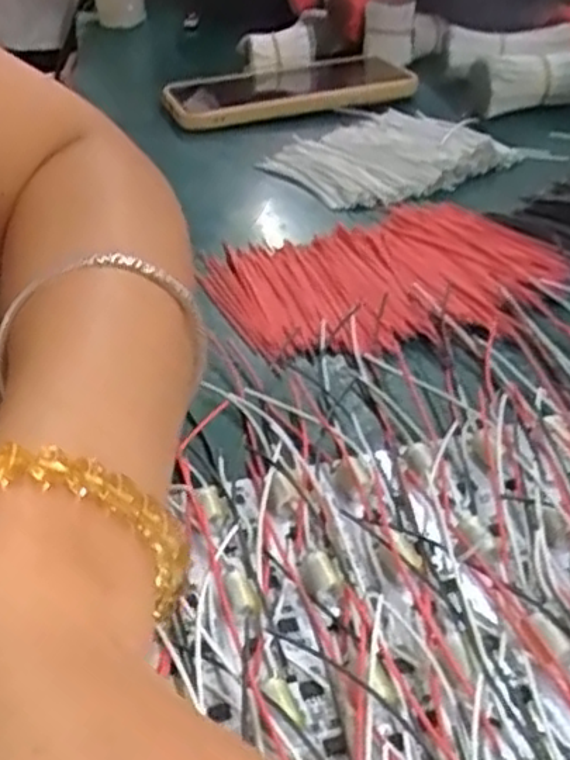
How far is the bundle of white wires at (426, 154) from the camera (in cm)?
50.3
